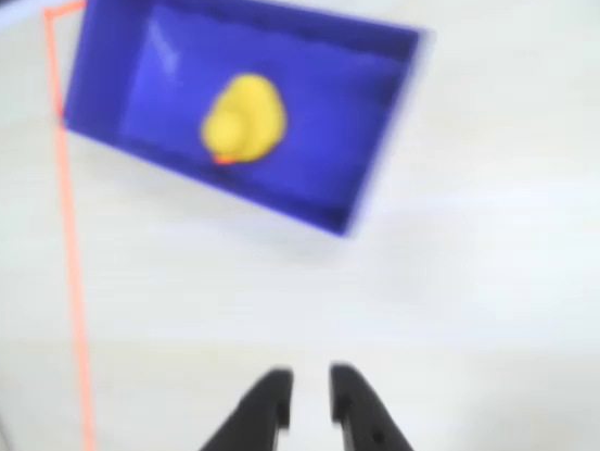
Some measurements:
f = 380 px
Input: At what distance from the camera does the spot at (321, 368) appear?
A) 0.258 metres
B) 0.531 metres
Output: A)
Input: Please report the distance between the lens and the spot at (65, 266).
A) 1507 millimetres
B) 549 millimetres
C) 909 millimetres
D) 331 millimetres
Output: D)
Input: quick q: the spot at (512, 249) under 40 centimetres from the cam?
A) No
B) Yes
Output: B)
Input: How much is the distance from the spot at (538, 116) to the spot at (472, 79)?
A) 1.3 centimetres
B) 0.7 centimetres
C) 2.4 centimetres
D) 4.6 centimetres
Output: D)
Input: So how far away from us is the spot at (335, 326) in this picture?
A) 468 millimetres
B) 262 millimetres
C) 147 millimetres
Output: B)
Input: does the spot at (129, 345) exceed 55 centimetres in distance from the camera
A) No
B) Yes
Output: A)
